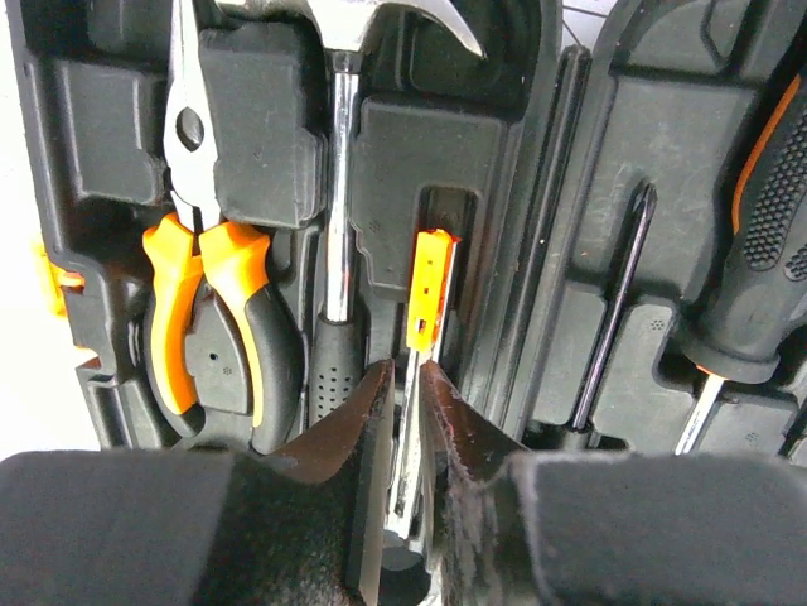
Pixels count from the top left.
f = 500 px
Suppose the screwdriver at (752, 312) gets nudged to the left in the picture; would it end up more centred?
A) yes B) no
A)
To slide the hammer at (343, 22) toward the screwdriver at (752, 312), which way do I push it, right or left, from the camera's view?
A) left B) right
B)
